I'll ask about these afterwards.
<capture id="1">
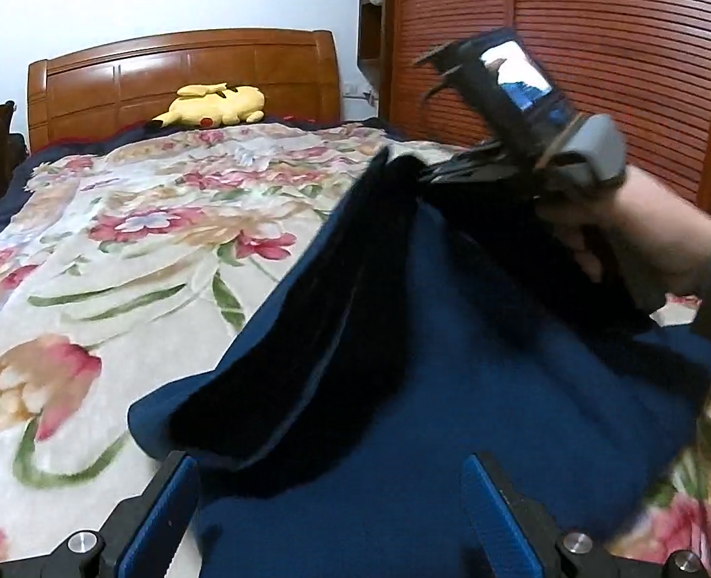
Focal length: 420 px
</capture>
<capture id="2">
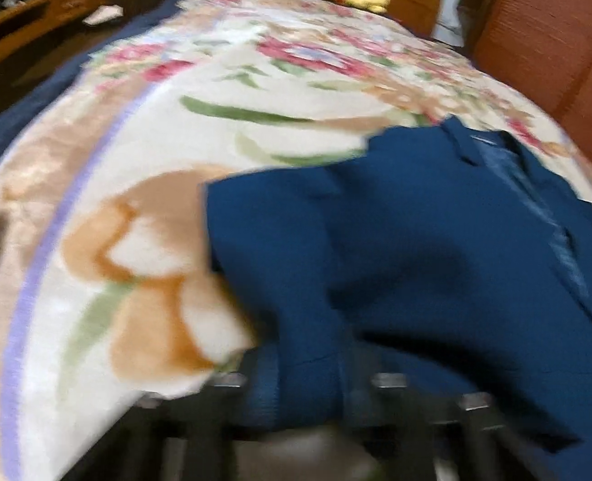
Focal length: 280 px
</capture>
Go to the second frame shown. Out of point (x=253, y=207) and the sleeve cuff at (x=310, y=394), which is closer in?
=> The sleeve cuff at (x=310, y=394)
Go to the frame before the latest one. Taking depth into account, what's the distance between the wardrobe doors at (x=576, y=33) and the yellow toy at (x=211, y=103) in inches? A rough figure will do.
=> 50 inches
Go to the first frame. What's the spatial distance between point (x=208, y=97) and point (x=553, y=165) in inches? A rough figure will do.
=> 63 inches
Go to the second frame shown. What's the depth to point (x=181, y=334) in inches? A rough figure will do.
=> 4 inches
